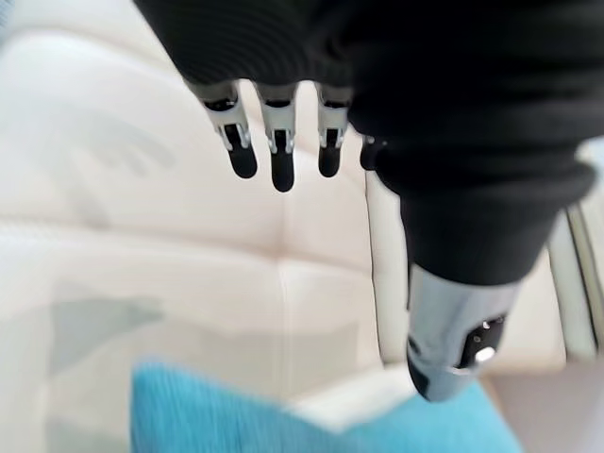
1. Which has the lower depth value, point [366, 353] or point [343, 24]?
point [343, 24]
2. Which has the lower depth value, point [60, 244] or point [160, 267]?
point [60, 244]
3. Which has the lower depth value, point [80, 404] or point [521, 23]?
point [521, 23]
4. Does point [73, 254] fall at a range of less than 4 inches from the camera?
nope
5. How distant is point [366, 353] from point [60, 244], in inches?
around 18.4 inches
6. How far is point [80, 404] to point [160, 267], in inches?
around 4.2 inches
